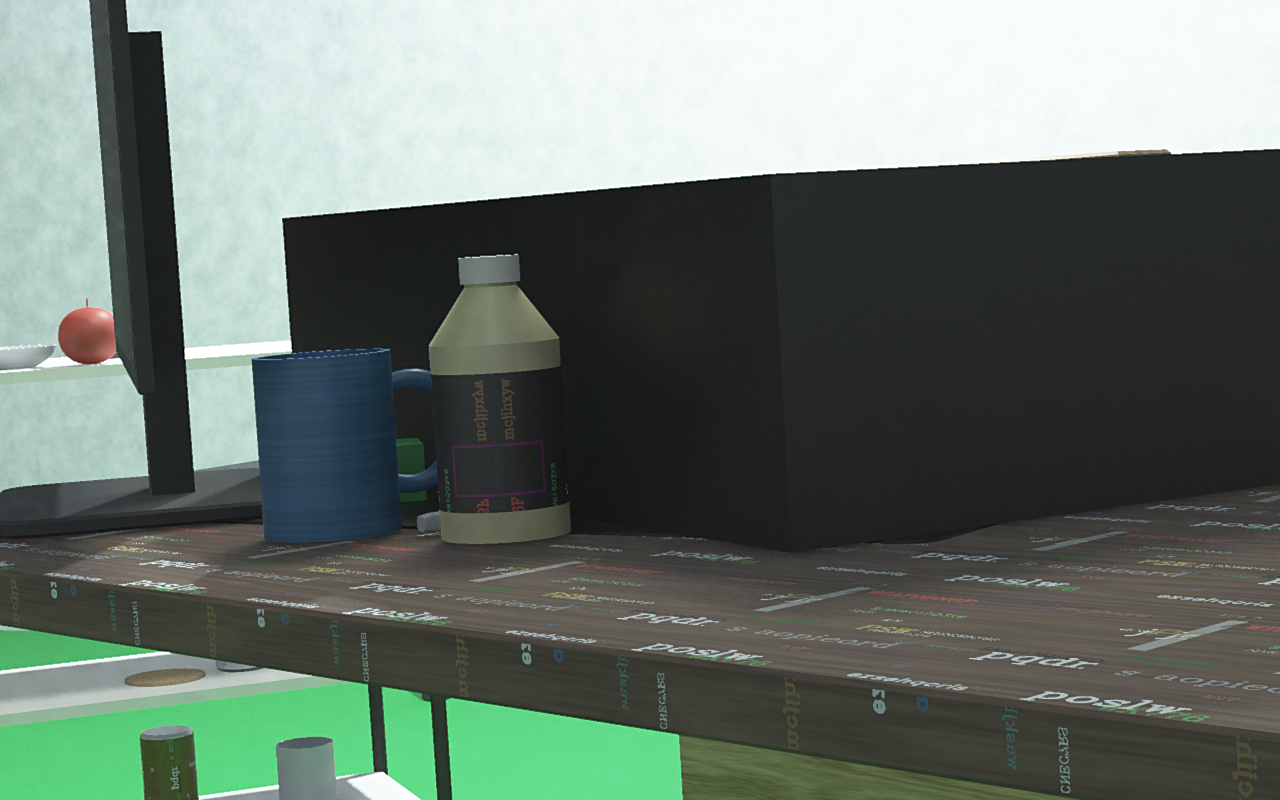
How far is the bottle located at column 498, row 413 from where the picture was taken?
A) 2.01 metres B) 0.69 metres C) 1.18 metres
C
Depth estimate for the mug located at column 331, row 444, please.
A) 2.61 metres B) 1.23 metres
B
Please tell me the depth of the monitor located at column 170, row 399 as seen from the camera.
A) 3.85 metres B) 2.34 metres C) 1.42 metres D) 6.33 metres
C
I'm wondering how far the monitor located at column 170, row 399 is from the bottle located at column 498, row 413.
A) 0.20 metres B) 0.32 metres C) 0.51 metres
B
